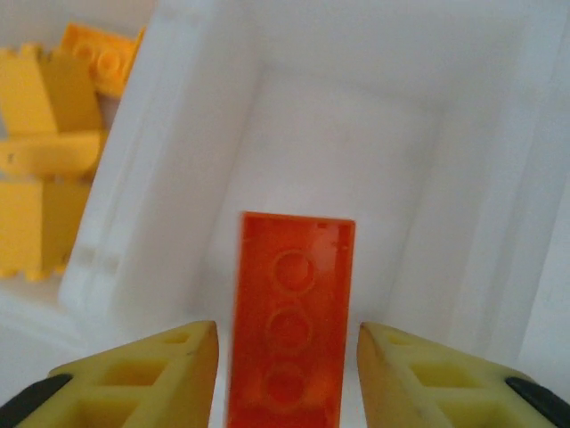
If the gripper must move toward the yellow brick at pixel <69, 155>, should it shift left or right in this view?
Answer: left
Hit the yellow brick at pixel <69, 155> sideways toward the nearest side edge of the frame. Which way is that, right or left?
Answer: left
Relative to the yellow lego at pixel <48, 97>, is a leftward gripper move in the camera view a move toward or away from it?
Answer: toward
